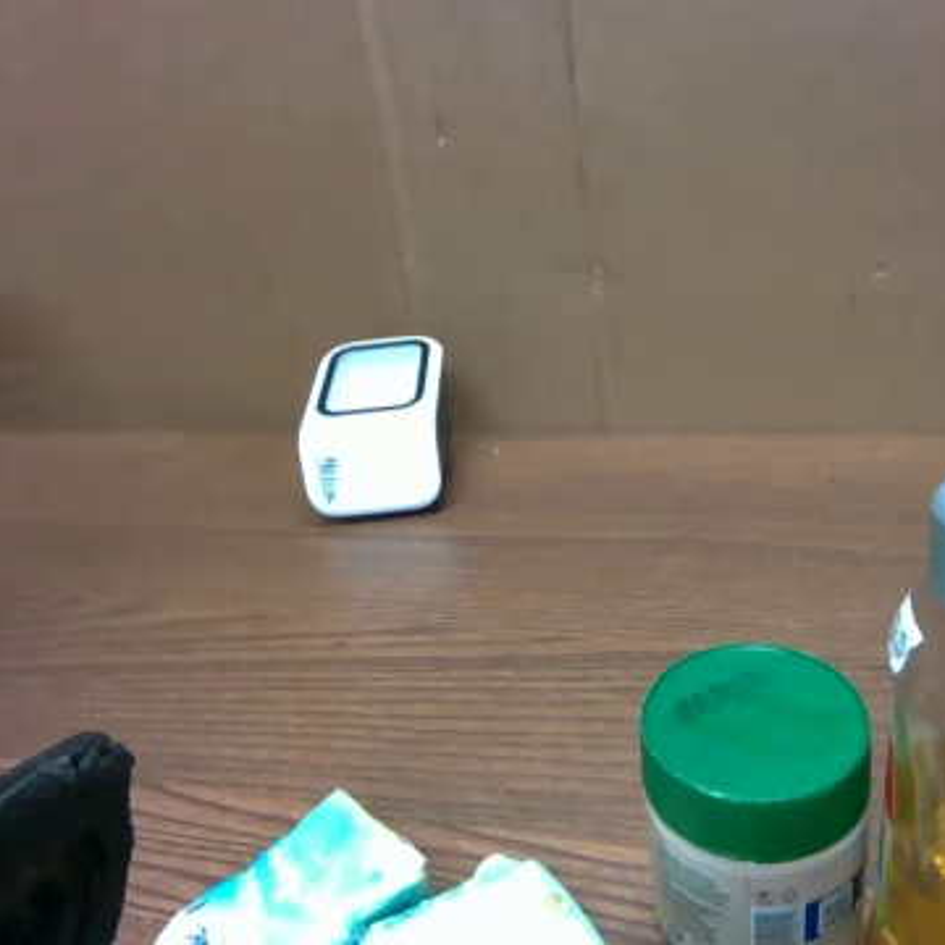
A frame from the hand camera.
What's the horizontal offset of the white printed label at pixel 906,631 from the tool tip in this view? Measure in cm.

right by 7.9

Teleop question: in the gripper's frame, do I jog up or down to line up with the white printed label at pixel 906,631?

down

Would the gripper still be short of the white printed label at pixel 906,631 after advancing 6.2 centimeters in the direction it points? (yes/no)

yes

